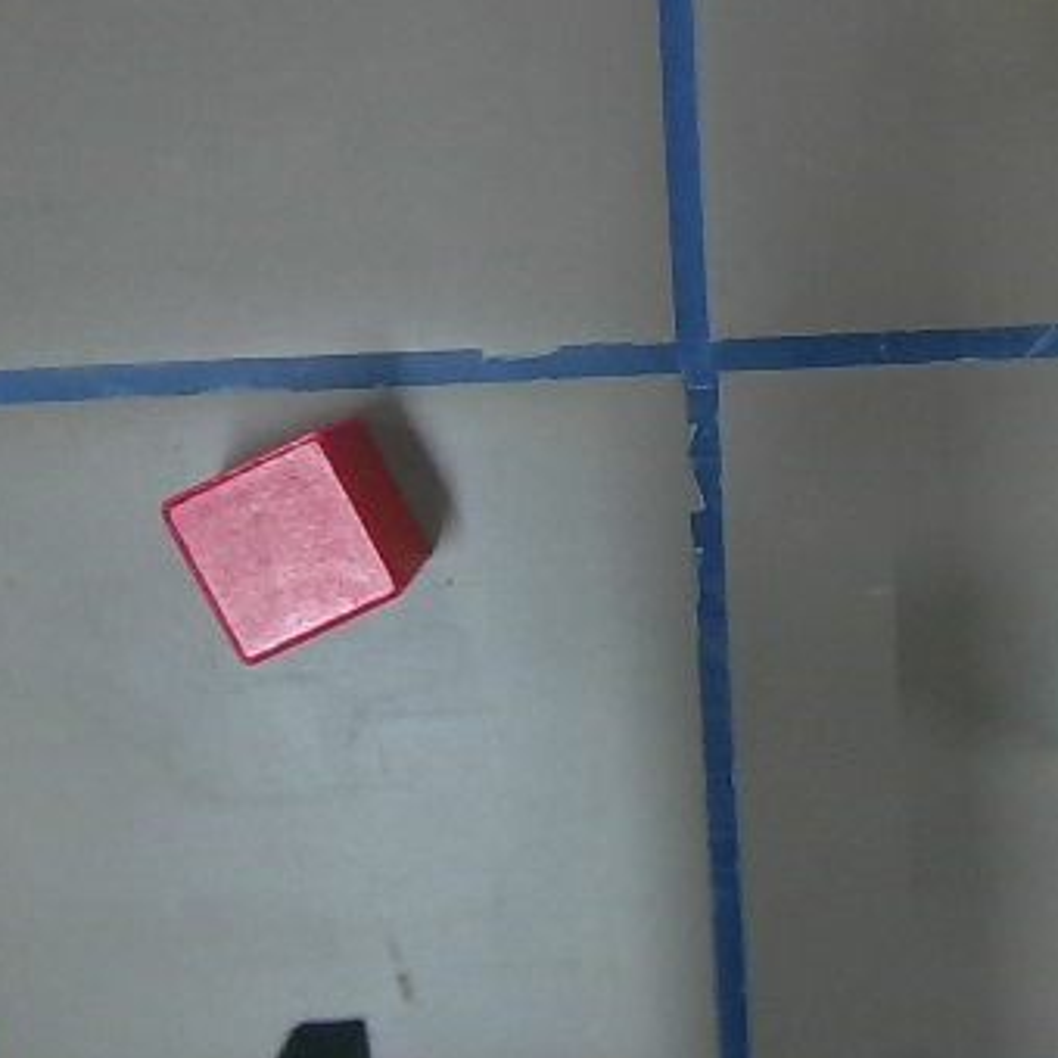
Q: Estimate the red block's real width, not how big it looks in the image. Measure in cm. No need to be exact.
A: 6
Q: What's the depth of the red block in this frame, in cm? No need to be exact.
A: 37
